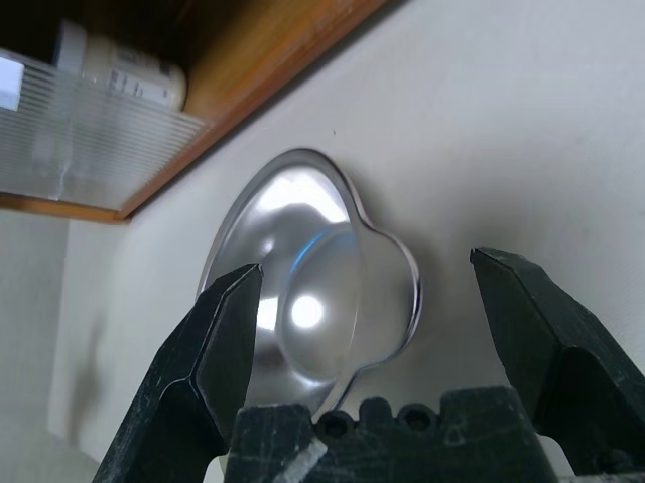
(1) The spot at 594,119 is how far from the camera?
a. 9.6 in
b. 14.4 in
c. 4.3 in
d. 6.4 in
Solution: c.
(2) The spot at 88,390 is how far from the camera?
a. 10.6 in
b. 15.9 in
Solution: b.
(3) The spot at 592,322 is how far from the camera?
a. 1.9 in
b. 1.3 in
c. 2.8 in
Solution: c.
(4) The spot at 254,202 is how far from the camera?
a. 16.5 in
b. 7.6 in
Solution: b.
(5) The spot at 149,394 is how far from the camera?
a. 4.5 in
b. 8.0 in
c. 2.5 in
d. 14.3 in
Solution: c.
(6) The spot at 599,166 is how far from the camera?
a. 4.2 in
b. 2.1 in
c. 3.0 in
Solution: a.
